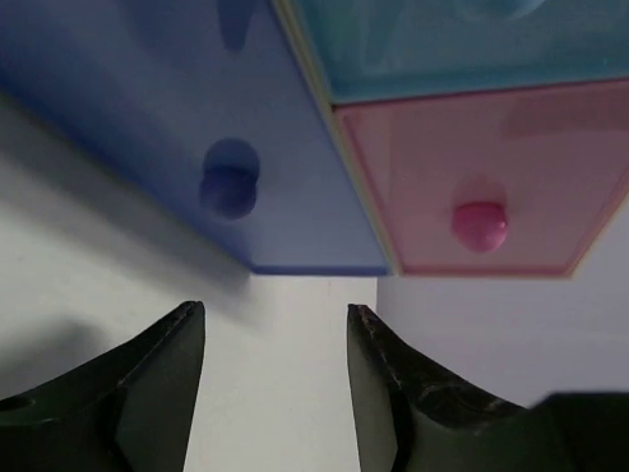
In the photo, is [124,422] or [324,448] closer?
[124,422]

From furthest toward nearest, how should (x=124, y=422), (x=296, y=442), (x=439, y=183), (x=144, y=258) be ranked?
(x=296, y=442) > (x=144, y=258) > (x=439, y=183) > (x=124, y=422)

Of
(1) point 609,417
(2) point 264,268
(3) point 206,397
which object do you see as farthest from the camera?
(2) point 264,268

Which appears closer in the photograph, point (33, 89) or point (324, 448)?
point (33, 89)

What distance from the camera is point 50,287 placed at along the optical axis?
14.1 centimetres

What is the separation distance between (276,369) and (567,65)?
0.840 feet

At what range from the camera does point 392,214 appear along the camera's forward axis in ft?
0.592

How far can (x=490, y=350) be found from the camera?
2.316 feet

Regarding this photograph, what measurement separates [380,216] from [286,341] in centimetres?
17.9

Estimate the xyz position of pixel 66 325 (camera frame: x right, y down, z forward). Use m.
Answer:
(-0.075, 0.027, 0.146)

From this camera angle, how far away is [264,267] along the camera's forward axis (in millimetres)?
268

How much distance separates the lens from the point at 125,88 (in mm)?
122

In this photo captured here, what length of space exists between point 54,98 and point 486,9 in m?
0.106

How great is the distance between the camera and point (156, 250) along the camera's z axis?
0.194 meters

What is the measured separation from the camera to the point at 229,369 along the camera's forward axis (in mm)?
251

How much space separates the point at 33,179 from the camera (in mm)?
137

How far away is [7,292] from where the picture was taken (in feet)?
0.414

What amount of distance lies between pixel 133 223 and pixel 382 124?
102 millimetres

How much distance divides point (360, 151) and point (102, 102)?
6.9 cm

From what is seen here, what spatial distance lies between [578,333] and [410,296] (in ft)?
0.756

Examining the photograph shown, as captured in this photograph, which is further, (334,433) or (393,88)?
(334,433)

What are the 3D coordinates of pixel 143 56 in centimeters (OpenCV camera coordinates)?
(-3.8, -3.9, 11.0)

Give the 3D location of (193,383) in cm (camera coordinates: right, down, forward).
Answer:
(-3.2, 3.9, 13.1)
